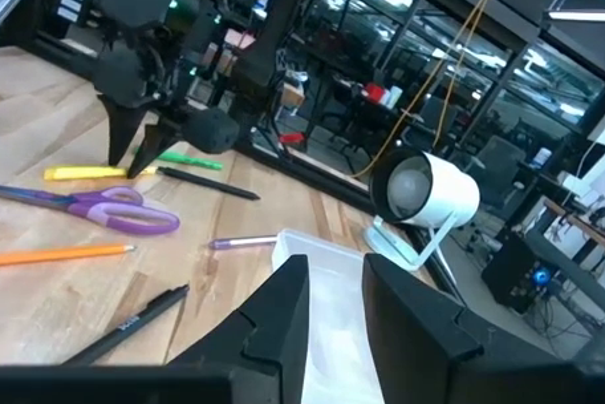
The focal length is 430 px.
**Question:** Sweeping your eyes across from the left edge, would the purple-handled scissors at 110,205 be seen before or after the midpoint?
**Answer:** before

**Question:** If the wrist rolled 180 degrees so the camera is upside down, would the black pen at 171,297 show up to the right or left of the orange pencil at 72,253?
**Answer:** left

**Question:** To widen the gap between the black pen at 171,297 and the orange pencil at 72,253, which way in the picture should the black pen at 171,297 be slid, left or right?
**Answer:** right

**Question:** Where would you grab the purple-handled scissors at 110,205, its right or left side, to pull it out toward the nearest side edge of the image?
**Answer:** left

